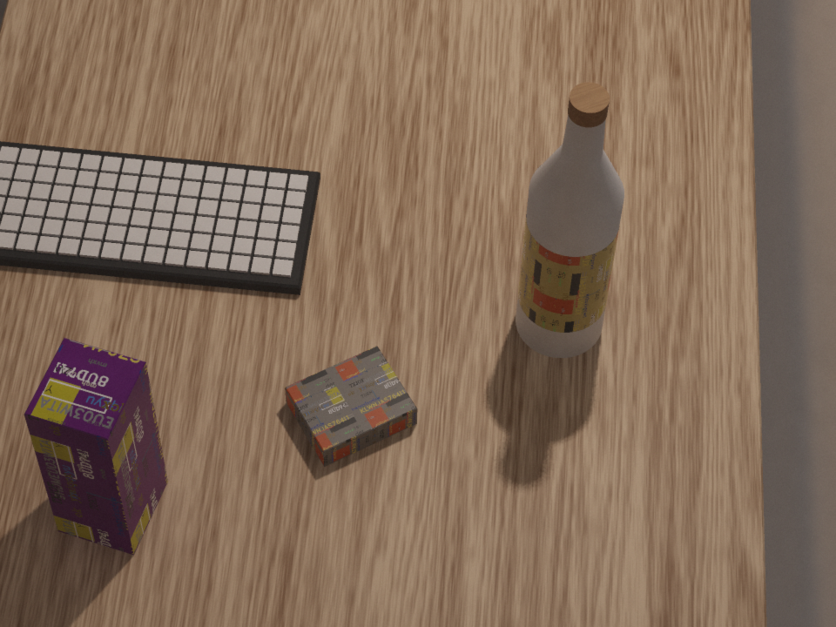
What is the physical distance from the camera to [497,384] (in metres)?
1.676

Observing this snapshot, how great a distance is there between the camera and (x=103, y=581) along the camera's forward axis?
1.567m

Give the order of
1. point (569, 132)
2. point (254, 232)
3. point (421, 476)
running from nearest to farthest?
point (569, 132), point (421, 476), point (254, 232)

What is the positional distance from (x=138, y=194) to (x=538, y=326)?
0.386 metres

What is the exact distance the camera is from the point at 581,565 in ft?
5.188

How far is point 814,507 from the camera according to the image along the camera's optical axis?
159.5 centimetres

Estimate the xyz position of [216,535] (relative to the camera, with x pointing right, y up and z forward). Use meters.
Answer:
(-0.163, -0.180, 1.591)

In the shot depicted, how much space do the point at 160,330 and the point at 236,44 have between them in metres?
0.333

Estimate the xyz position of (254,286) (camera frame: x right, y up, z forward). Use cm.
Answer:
(-14.3, 2.4, 171.8)

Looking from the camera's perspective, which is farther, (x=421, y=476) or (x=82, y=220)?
(x=82, y=220)

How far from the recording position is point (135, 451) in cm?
150.3

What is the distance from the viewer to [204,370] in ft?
5.509

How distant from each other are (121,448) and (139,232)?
1.061 feet

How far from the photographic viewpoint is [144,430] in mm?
1512

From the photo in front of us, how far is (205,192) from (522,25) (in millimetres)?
367

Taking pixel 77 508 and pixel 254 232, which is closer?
pixel 77 508

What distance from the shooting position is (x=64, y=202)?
1.759m
